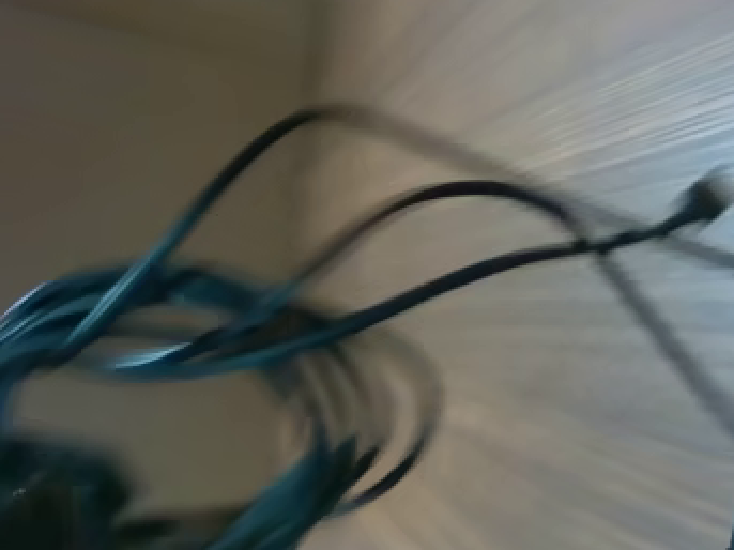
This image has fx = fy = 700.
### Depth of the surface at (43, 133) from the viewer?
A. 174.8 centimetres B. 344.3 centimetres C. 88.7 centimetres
C.

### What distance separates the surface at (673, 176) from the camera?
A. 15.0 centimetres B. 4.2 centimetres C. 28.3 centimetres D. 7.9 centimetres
C.

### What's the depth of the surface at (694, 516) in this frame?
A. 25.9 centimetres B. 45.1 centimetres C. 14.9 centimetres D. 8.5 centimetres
A.

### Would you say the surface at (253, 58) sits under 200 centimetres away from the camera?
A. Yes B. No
A.

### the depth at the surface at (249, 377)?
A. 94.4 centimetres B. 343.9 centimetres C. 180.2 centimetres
A.

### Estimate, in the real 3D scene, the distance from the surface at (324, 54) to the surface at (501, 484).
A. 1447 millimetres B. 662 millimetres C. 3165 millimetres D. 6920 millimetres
B.

